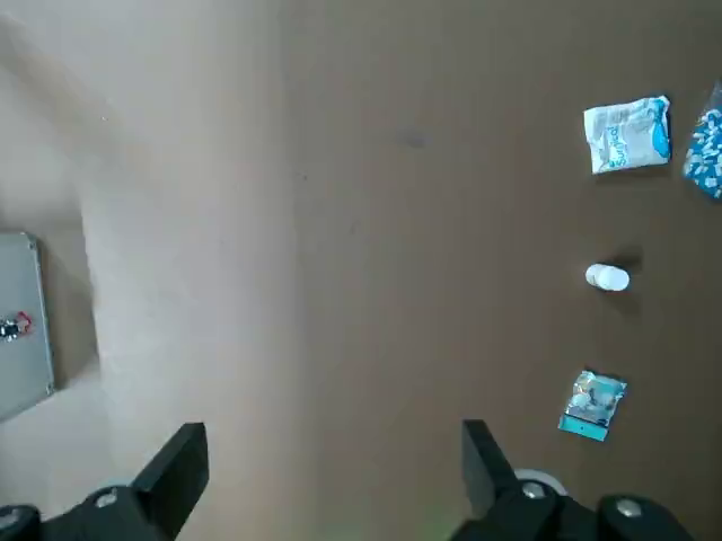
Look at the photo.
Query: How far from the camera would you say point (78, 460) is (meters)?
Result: Roughly 0.68 m.
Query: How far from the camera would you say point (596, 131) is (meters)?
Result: Roughly 0.61 m.
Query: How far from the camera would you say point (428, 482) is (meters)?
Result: Roughly 0.68 m.
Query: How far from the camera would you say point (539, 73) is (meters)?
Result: Roughly 0.60 m.
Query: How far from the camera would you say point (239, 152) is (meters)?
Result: Roughly 0.62 m.
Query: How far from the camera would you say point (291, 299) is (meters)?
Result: Roughly 0.65 m.
